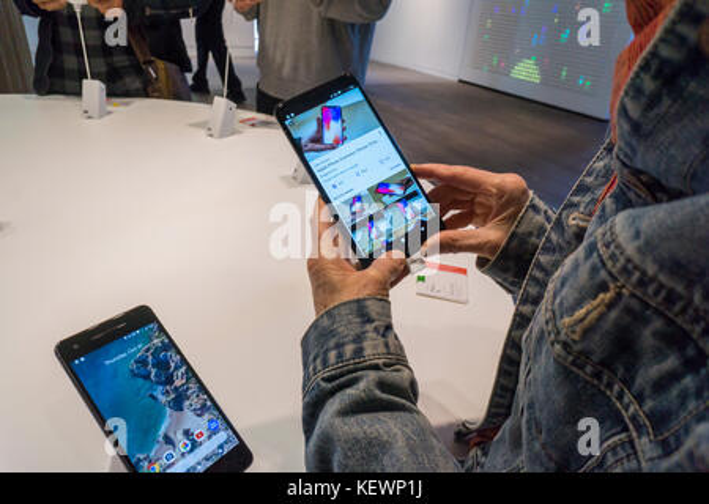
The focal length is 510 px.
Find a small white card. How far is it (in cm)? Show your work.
Position in the image: (443, 282)
Edge pixels: (416, 276), (467, 287)
Apparent span = √((467 − 416)² + (287 − 276)²) = 52 px
True span ≈ 5.4 cm
Distance = focal length × true span ÷ apparent span = 510 × 5.4 ÷ 52 = 53.0 cm
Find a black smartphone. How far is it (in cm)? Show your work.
Position in the image: (150, 397)
Edge pixels: (84, 331), (235, 471)
Apparent span = √((235 − 84)² + (471 − 331)²) = 206 px
True span ≈ 14.6 cm
Distance = focal length × true span ÷ apparent span = 510 × 14.6 ÷ 206 = 36.1 cm
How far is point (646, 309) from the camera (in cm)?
22.0
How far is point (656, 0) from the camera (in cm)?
21.4
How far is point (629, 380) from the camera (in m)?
0.230
